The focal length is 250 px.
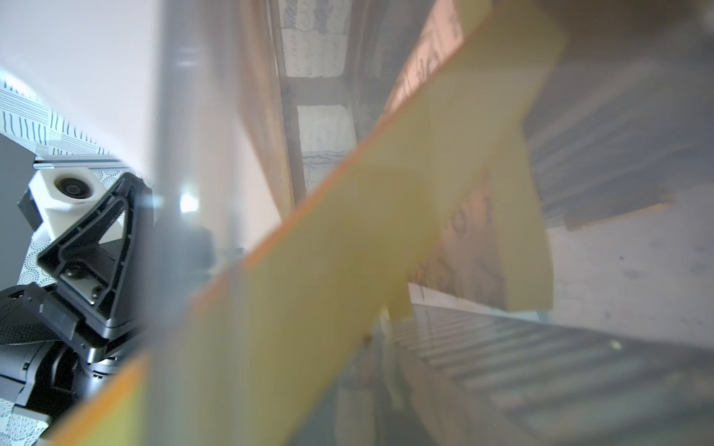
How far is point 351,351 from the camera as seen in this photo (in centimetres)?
16.0

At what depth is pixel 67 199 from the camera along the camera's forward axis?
0.186 meters

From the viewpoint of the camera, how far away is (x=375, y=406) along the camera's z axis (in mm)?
68

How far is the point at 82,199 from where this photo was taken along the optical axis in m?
0.194

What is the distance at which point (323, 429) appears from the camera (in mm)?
62

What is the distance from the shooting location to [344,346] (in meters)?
0.157
